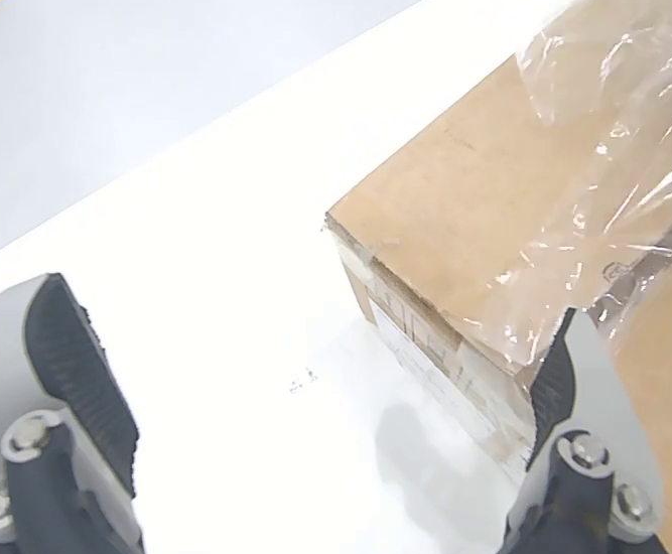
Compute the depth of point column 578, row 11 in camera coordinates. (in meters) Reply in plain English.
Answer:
From where the picture was taken, point column 578, row 11 is about 0.257 m away.
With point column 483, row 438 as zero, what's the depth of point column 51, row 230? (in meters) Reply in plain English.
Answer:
Subtracting the depth of point column 483, row 438 from that of point column 51, row 230 gives 0.171 m.
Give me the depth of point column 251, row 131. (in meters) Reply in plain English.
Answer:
Relative to the camera, point column 251, row 131 sits at a depth of 0.473 m.
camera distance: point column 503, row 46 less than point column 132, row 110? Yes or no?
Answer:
yes
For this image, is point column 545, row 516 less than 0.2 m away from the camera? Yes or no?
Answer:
yes
